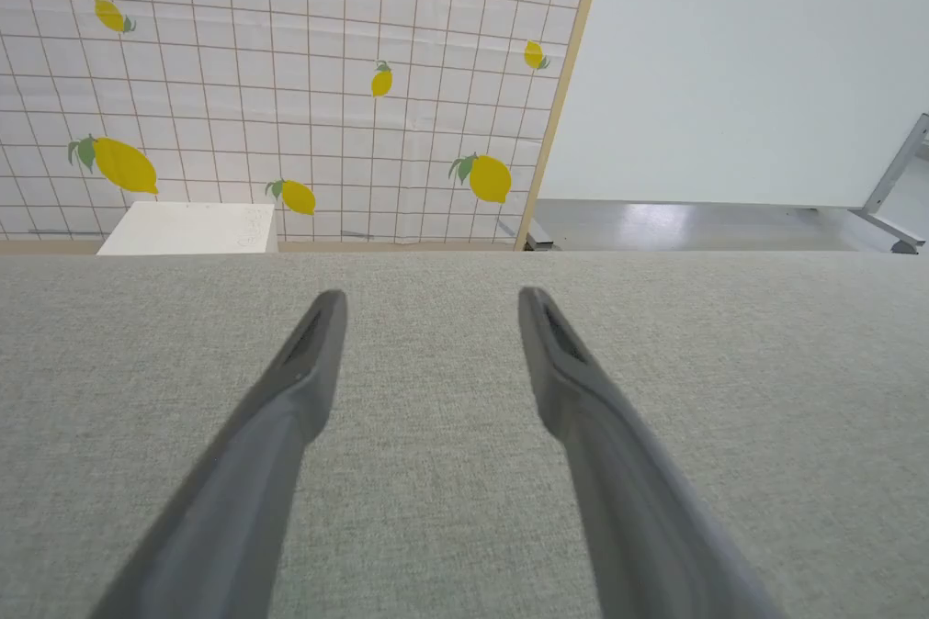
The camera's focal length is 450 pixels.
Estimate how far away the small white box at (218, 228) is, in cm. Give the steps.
True span ≈ 23.3 cm
Endpoints: (115, 228), (275, 228)
Span in pixels = 275 − 115 = 160 px
Distance = focal length × true span ÷ span in pixels = 450 × 23.3 ÷ 160 = 65.5 cm
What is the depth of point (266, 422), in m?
0.073
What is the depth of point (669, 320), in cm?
25.7
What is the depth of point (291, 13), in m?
0.610
